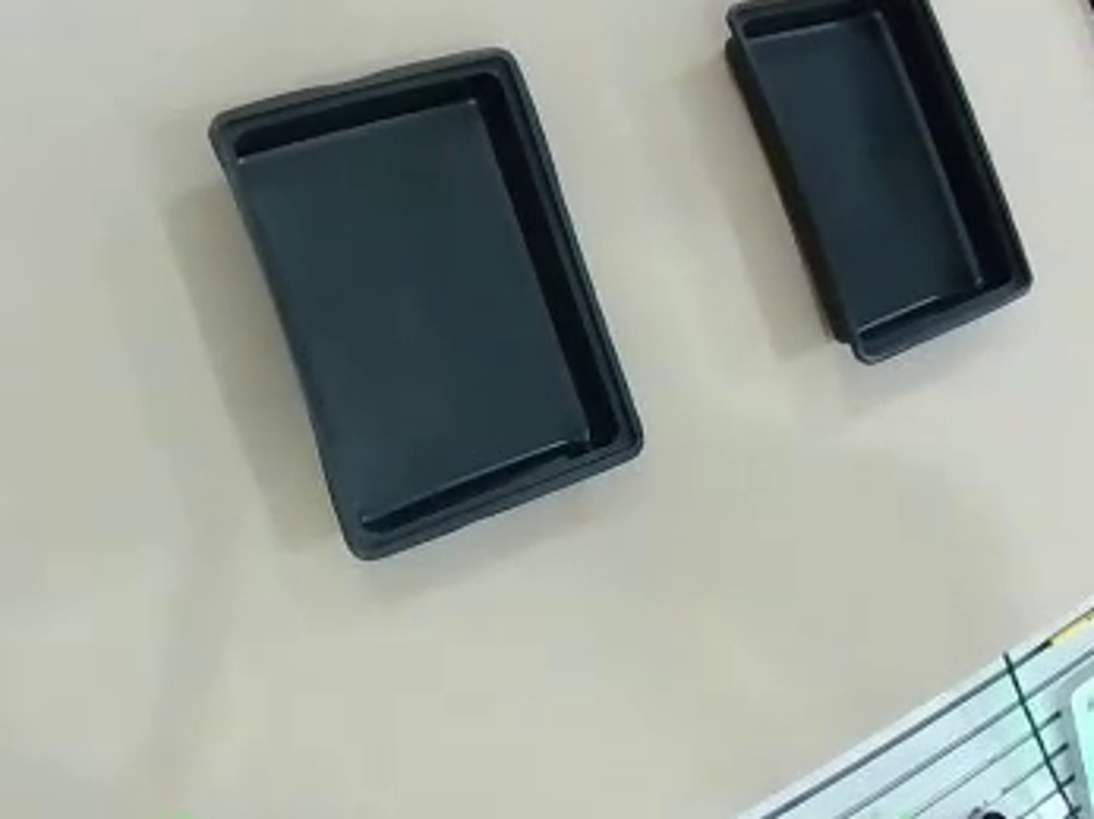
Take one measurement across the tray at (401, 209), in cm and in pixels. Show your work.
Physical span: about 18.9 cm
Edges: (358, 84), (501, 508)
Apparent span = sqrt((501 - 358)^2 + (508 - 84)^2) = 447 px
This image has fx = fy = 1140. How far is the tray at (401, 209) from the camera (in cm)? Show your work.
Distance = focal length * physical span / apparent span = 1140 * 18.9 / 447 = 48.2 cm
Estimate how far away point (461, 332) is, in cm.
49.3
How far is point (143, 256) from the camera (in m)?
0.44
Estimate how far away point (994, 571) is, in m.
0.61
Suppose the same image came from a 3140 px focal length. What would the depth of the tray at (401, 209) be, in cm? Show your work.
Distance = focal length * physical span / apparent span = 3140 * 18.9 / 447 = 132.8 cm
